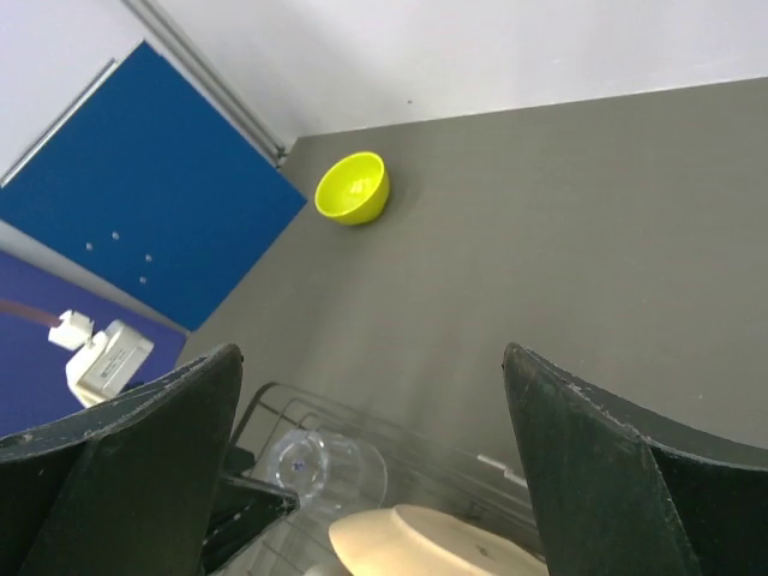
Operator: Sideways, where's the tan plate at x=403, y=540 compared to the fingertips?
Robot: 0.6 inches to the right
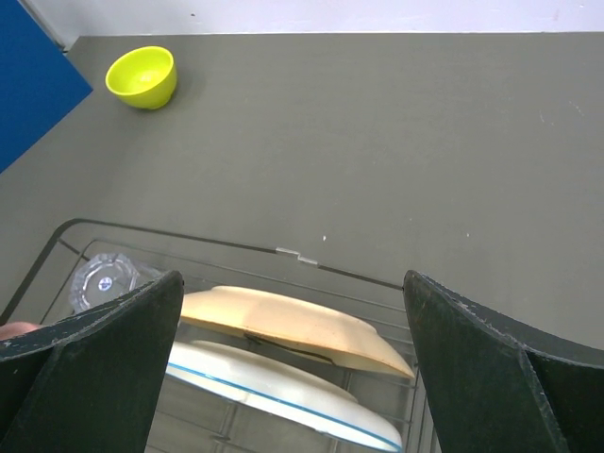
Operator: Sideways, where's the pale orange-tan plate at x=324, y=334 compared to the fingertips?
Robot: 0.6 inches to the right
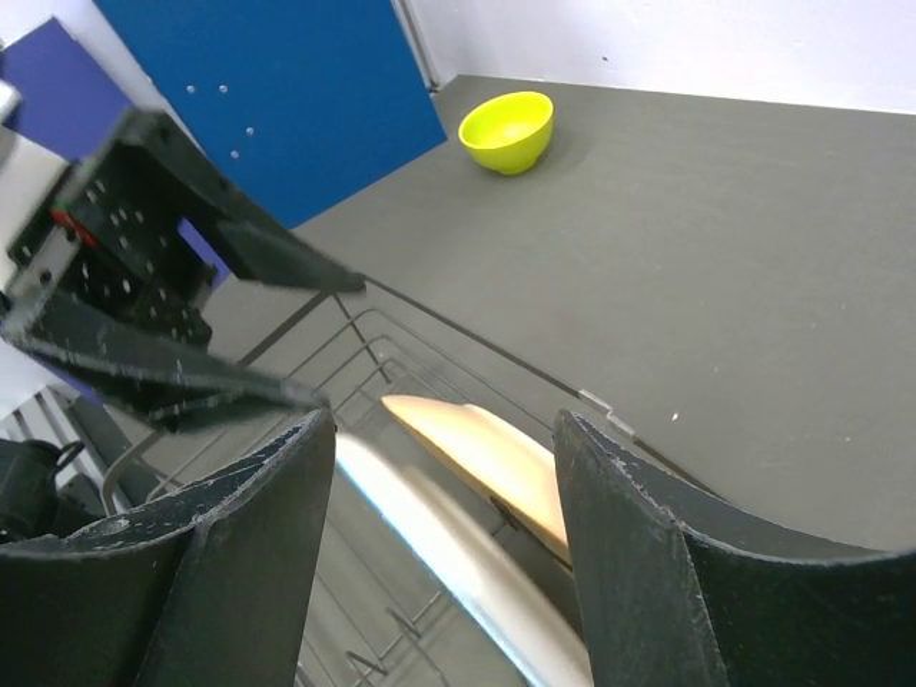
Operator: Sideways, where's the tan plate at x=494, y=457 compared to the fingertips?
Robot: 0.7 inches to the right
